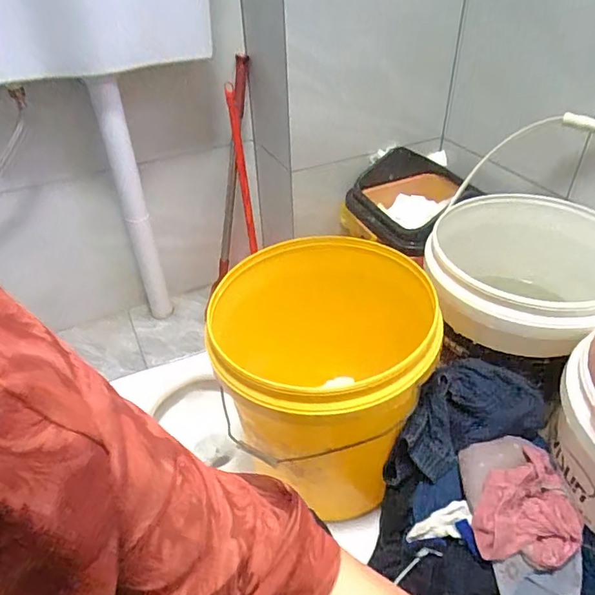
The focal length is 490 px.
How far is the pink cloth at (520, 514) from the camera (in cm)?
59.4
